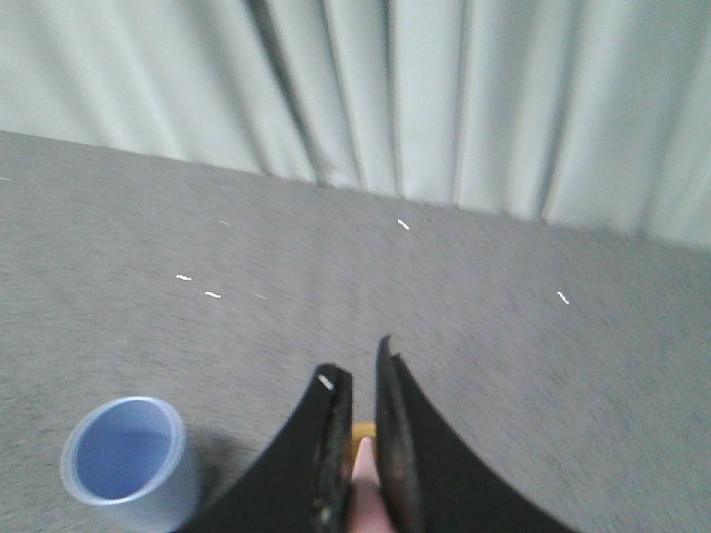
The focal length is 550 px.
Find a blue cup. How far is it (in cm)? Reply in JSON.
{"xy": [129, 466], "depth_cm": 43.2}
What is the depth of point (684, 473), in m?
0.459
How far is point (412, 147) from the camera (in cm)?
64.3
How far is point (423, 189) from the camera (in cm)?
68.7
